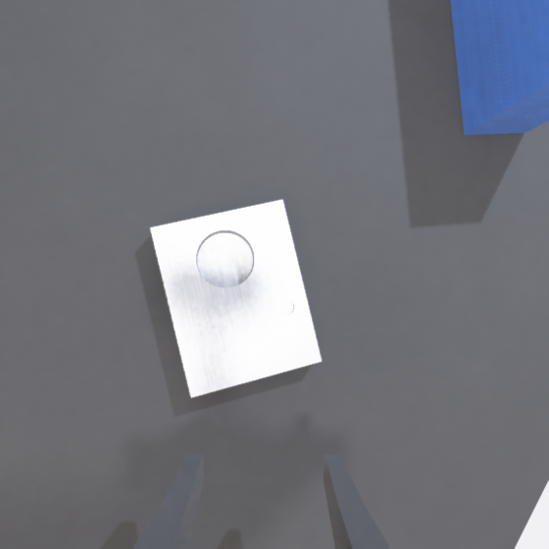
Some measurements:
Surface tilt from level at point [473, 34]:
90°
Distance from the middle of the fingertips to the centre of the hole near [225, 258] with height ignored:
9.7 centimetres
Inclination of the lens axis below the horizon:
82°
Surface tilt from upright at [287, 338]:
90°
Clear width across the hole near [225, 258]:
3.2 centimetres
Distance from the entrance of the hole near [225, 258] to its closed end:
1.3 centimetres
